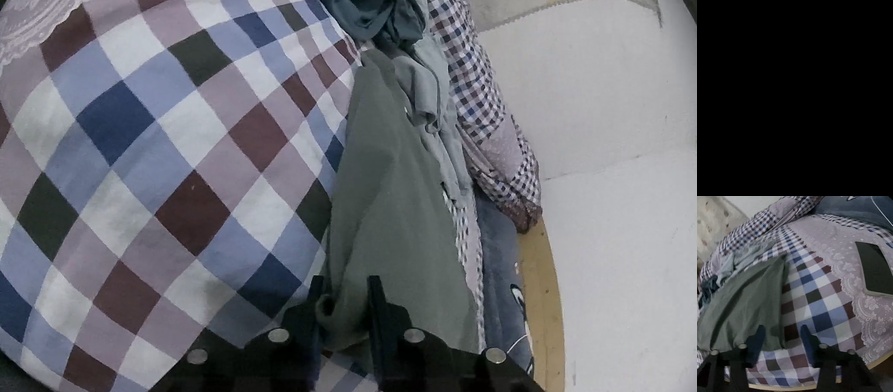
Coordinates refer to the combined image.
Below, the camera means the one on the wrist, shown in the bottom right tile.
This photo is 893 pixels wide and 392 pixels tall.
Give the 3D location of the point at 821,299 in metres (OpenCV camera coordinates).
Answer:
(0.042, 0.008, 0.157)

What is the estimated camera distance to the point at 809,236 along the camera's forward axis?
37.8 cm

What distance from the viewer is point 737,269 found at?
444 millimetres

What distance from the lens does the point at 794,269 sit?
24.0cm

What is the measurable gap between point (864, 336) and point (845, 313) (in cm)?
4.7

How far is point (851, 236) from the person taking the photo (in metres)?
0.236

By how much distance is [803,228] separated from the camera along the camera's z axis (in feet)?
1.541

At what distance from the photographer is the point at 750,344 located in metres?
0.069

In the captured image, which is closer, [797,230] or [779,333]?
[779,333]

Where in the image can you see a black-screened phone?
(876,270)

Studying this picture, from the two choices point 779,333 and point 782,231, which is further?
point 782,231

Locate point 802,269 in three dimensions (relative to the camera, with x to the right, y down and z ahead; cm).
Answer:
(1.9, -5.8, 22.7)

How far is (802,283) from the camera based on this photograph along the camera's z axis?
19.8cm

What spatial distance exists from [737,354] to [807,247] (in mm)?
350

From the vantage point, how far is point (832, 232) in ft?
1.102

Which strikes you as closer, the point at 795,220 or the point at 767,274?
the point at 767,274

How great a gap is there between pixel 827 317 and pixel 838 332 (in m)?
0.028

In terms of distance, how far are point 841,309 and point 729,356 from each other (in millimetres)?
148
